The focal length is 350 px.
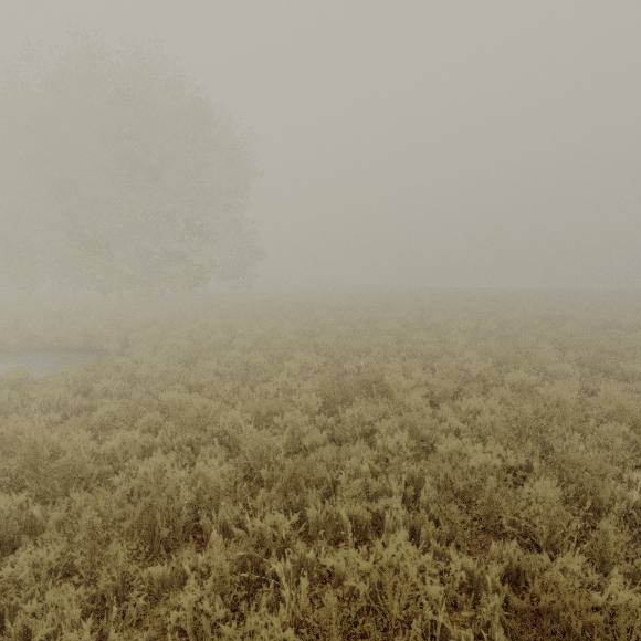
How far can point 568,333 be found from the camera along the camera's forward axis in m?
14.2

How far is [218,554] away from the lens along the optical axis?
350cm

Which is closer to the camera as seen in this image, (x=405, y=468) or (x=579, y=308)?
(x=405, y=468)

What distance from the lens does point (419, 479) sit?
4.99 m

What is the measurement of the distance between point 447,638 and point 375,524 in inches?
55.3

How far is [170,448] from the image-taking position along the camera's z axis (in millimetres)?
5626

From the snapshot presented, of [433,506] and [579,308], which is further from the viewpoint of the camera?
[579,308]

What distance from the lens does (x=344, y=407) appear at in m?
7.30

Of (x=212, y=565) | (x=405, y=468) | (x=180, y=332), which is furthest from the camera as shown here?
(x=180, y=332)

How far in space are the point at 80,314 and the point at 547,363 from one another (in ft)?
67.2

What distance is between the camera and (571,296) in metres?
31.7

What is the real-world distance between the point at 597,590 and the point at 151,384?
835 cm

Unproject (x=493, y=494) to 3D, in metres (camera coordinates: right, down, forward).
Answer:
(1.99, 2.01, 4.16)

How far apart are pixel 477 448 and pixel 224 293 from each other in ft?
105

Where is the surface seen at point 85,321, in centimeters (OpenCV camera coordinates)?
(-1121, 2, 1677)

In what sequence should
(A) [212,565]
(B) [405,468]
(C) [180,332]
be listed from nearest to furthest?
(A) [212,565]
(B) [405,468]
(C) [180,332]

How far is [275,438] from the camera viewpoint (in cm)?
523

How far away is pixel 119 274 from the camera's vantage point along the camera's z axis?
2548 centimetres

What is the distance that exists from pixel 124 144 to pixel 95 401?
1820 centimetres

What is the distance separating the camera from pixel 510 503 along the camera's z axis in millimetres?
4064

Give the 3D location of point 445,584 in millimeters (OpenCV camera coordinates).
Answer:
(1149, 2416, 3326)

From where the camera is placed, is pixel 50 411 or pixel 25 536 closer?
pixel 25 536
